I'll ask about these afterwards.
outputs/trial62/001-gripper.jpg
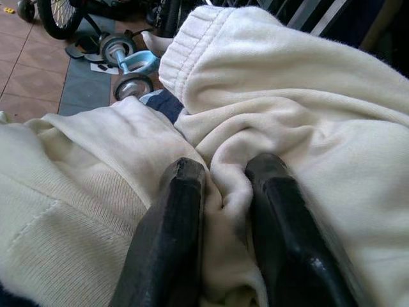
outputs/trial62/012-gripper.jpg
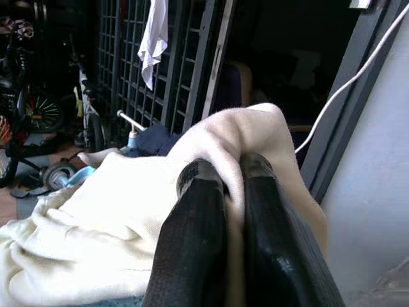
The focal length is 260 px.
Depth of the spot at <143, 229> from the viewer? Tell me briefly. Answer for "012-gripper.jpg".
4.1 inches from the camera.
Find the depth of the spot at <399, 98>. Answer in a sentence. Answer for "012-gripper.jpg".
I'd say 25.3 inches.
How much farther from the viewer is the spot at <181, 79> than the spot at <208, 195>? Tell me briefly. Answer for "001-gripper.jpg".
1.2 inches farther.
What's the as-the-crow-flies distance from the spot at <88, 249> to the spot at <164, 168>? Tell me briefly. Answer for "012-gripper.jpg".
Roughly 2.1 inches.
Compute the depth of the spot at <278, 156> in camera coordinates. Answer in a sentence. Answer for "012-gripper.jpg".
I'd say 4.2 inches.
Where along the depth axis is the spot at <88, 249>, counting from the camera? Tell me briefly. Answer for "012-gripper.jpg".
Roughly 4.7 inches from the viewpoint.
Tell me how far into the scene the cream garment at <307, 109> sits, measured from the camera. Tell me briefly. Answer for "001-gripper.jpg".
About 4.0 inches from the camera.
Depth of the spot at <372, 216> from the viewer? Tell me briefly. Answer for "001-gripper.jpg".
Somewhere near 2.9 inches.
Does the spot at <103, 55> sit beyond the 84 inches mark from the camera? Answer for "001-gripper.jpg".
no
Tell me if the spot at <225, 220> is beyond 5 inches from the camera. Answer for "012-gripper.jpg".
no
